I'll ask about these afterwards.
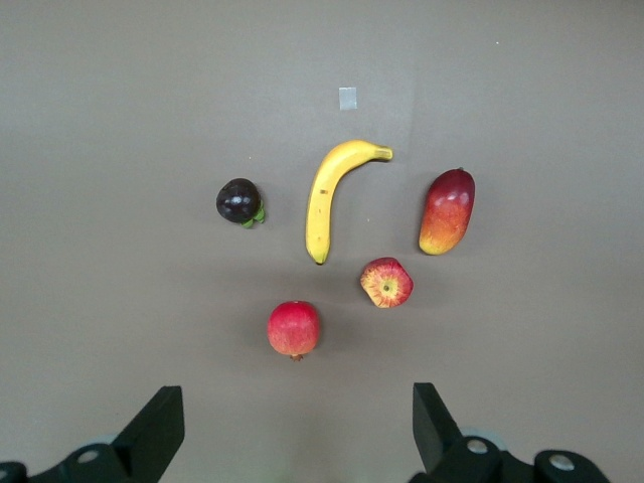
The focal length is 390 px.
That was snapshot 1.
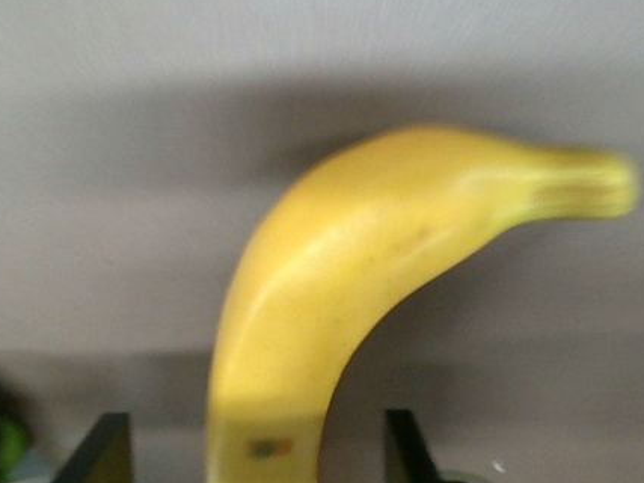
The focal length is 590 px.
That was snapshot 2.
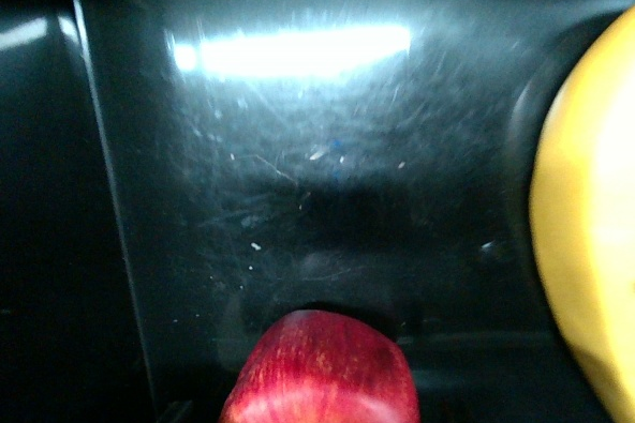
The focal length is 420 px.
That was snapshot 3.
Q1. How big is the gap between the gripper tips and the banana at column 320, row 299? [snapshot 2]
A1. approx. 5.3 centimetres

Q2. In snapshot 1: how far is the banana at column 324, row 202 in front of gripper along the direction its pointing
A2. approx. 38.2 centimetres

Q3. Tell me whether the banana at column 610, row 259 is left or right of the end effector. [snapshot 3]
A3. right

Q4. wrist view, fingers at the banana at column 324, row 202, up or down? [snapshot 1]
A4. up

